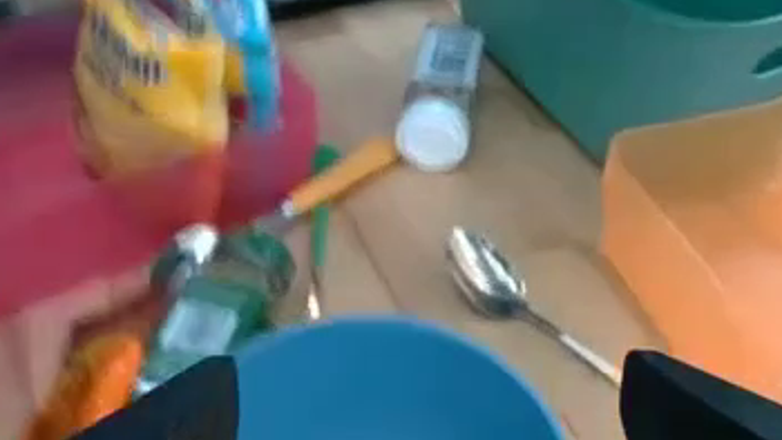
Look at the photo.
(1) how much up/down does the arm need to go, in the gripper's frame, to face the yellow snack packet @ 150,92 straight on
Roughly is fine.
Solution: 1 centimeter up
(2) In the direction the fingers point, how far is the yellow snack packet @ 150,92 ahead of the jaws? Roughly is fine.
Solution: 28 centimeters
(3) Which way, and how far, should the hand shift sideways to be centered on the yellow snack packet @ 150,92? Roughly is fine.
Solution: 13 centimeters to the left
